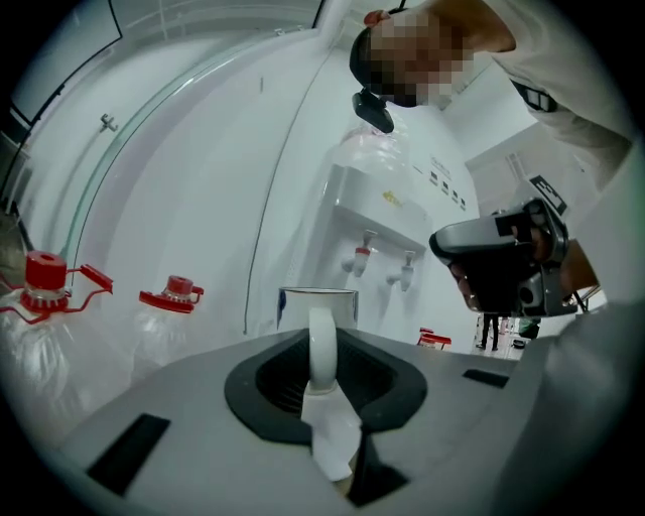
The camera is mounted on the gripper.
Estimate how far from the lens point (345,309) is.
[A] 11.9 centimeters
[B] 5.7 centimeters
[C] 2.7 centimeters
[A]
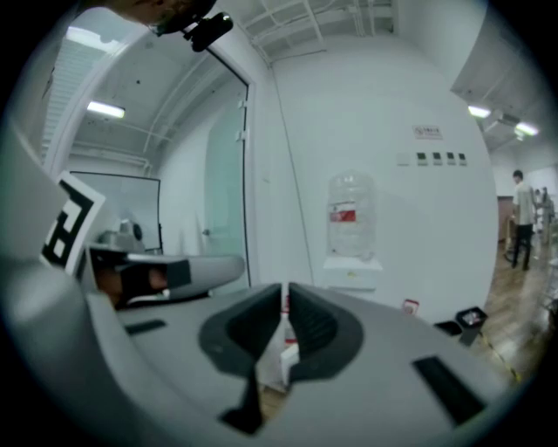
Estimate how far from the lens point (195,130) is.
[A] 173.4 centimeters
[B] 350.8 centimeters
[A]
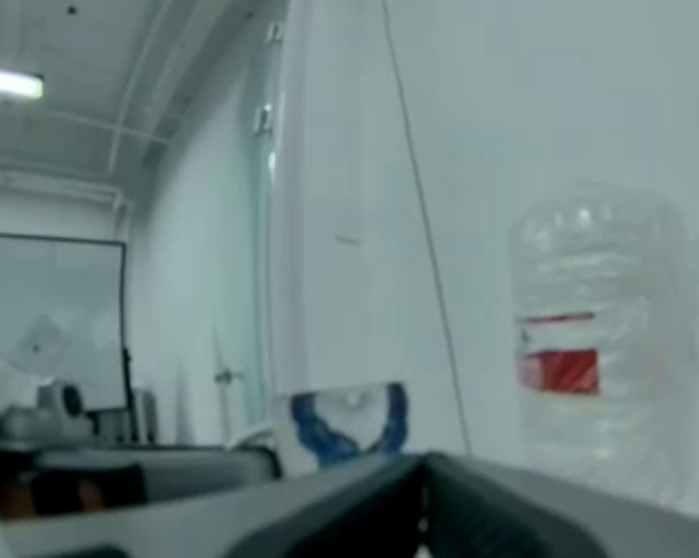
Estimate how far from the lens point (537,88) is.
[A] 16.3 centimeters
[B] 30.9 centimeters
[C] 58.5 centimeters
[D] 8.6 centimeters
[C]
